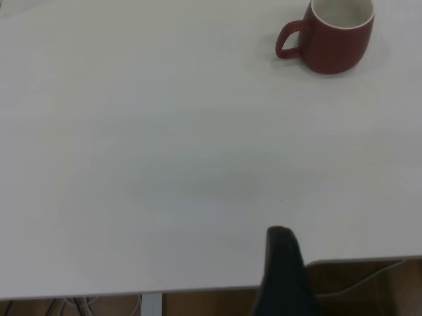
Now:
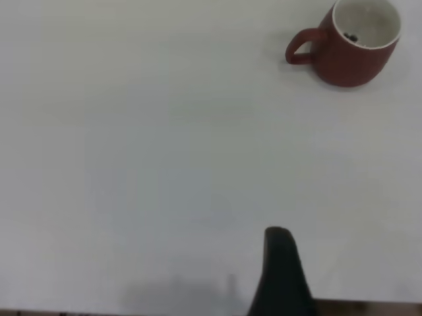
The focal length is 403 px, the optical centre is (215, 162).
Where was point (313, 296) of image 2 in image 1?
[331, 259]
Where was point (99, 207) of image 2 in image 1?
[119, 200]
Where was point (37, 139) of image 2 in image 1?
[58, 148]
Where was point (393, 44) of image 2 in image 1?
[370, 23]
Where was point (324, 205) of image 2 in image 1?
[329, 178]
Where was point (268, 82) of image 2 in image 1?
[263, 78]
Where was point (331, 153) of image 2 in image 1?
[330, 131]
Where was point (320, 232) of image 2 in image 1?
[329, 202]
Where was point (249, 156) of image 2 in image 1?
[253, 142]
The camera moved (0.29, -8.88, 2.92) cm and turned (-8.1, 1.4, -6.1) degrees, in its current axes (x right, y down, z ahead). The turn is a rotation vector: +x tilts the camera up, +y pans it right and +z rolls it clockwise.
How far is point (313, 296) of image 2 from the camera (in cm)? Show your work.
Same point in image 1: (331, 259)
Lens distortion: small
Without the rotation = (331, 259) rotated by (8.1, -1.4, 6.1) degrees = (310, 211)
Disparity in y = 211 − 296 = -85 px
Pixels from centre = 211 − 162 = 49 px
Depth = (focal length × move down − pixels from centre × move ahead) / disparity = (403 × (-8.88) − 49 × 2.92) / (-85) = (-3578.64 − 143.08) / (-85) = -3721.72 / (-85) = 43.8 cm
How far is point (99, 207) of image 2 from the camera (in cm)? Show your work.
Same point in image 1: (119, 200)
Lens distortion: small
Without the rotation = (119, 200) rotated by (8.1, -1.4, 6.1) degrees = (108, 132)
Disparity in y = 132 − 207 = -75 px
Pixels from centre = 132 − 162 = -30 px
Depth = (focal length × move down − pixels from centre × move ahead) / disparity = (403 × (-8.88) − (-30) × 2.92) / (-75) = (-3578.64 − (-87.6)) / (-75) = -3491.04 / (-75) = 46.5 cm
